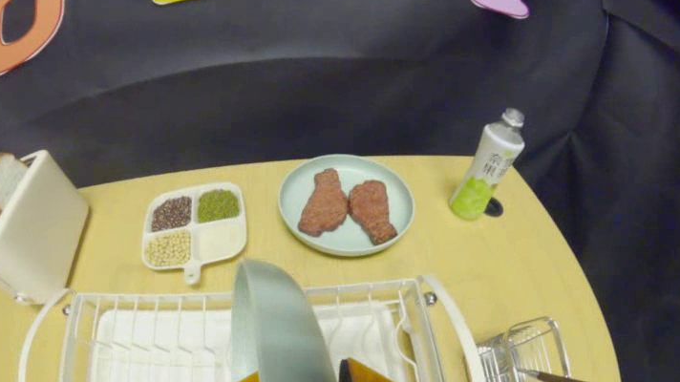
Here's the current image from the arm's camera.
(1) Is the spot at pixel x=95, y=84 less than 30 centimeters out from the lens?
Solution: No
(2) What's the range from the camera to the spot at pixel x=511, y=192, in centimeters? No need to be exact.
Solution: 56
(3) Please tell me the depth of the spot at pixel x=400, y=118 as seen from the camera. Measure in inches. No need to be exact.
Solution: 26
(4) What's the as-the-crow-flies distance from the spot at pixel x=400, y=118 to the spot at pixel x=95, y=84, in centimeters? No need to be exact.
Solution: 64
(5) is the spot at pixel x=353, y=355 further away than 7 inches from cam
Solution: Yes
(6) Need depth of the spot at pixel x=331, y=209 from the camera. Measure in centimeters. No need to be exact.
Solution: 46
